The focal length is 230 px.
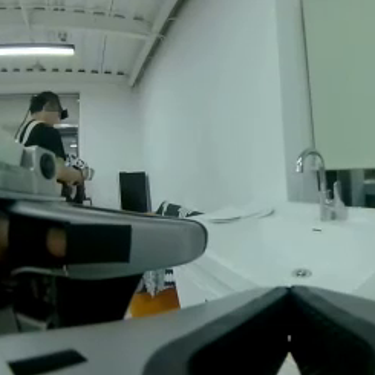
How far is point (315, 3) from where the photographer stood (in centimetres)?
80.7

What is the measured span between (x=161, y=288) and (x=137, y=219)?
4.131 ft

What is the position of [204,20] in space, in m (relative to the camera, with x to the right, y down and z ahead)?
(0.031, -1.281, 1.600)

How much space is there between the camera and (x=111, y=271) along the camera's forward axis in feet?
0.422

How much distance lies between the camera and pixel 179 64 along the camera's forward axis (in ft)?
6.872

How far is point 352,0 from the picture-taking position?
624mm

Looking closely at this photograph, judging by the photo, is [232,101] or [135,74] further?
[135,74]

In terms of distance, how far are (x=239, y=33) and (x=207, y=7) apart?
25.60 inches

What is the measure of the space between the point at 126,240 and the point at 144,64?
13.419ft

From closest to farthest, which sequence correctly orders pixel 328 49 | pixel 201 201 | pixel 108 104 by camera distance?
pixel 328 49, pixel 201 201, pixel 108 104

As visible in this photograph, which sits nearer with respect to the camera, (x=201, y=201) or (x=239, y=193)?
(x=239, y=193)

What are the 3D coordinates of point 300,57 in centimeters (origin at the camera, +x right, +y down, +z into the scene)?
(50.5, -64.8, 93.0)

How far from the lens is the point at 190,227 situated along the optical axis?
0.471 ft

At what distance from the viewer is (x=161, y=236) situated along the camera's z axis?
0.132m

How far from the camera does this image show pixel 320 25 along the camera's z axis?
0.807 metres

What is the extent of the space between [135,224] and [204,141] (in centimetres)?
159.7

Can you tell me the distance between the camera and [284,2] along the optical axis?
87.9 cm
